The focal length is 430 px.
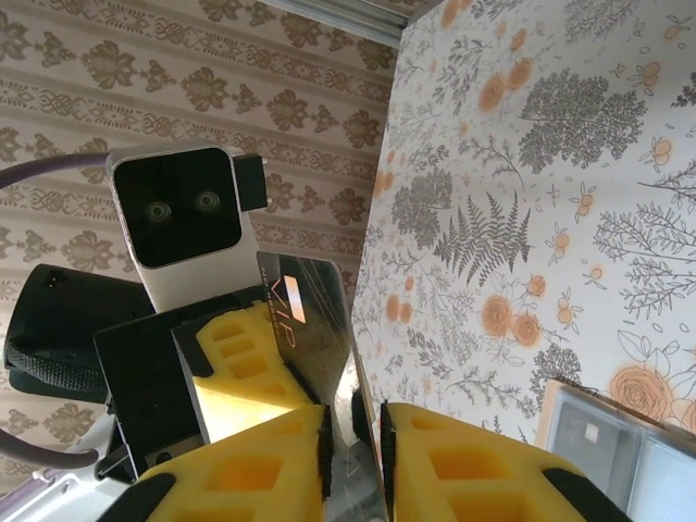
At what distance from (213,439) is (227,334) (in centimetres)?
3.7

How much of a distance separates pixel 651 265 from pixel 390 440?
10.95 inches

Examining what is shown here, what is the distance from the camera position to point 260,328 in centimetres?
14.0

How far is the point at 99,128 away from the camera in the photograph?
0.634 metres

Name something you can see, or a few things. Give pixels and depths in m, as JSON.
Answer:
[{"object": "glossy black credit card", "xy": [310, 326], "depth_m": 0.099}, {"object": "holder", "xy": [636, 440], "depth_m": 0.262}]

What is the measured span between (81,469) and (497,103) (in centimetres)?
47.9

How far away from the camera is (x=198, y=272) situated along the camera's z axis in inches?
6.70

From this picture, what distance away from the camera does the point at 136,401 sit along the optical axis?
0.158 m

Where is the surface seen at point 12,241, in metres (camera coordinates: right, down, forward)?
(-0.494, -0.027, 0.612)

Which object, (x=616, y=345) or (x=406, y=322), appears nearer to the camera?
(x=616, y=345)

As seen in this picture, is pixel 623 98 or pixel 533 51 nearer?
pixel 623 98

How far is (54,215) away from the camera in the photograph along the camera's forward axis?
626 mm

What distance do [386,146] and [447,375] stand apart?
39.3cm

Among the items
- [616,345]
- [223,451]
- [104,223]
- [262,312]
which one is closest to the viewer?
[223,451]

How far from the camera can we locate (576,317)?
32.5cm

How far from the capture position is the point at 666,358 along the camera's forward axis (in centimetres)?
26.2

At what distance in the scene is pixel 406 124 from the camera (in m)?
0.639

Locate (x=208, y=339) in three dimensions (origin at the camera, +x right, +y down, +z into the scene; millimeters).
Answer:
(-46, 25, 136)
